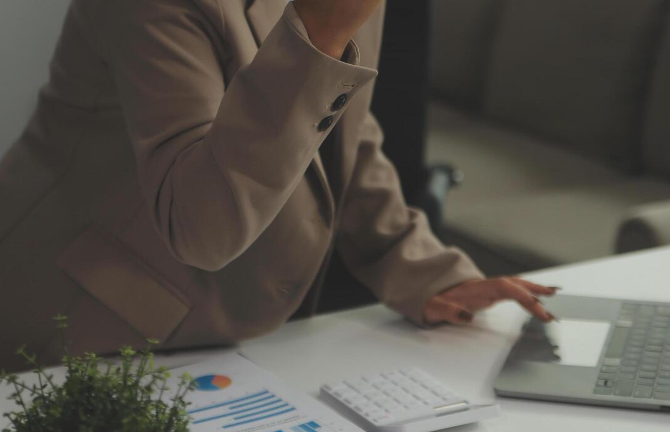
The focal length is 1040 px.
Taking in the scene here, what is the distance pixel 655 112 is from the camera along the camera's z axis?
2754 millimetres

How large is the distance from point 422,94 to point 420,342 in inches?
35.9

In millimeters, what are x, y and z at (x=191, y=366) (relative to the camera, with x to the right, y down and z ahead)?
(-148, 155, 1072)

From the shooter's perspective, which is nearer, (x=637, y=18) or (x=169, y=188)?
(x=169, y=188)

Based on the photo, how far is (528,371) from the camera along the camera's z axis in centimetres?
108

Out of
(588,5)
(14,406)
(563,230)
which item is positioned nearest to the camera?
(14,406)

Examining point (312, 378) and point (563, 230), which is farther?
point (563, 230)

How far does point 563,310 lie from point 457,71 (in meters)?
2.35

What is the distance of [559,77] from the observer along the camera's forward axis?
3055 millimetres

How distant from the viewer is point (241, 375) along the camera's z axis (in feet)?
3.45

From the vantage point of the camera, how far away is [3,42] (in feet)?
8.91

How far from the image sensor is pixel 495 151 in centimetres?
314

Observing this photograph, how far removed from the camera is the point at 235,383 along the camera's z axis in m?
1.03

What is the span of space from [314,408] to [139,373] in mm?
366

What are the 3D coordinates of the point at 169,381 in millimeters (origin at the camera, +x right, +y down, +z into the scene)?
(-162, 162, 1023)

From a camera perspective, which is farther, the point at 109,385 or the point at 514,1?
the point at 514,1

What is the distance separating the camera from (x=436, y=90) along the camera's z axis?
367cm

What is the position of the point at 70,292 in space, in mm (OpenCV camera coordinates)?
(-289, 84, 1136)

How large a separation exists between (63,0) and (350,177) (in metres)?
1.72

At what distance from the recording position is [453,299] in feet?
4.06

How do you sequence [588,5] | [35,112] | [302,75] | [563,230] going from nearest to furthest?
[302,75], [35,112], [563,230], [588,5]

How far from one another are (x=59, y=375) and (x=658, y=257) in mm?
864

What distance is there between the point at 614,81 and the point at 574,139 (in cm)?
23
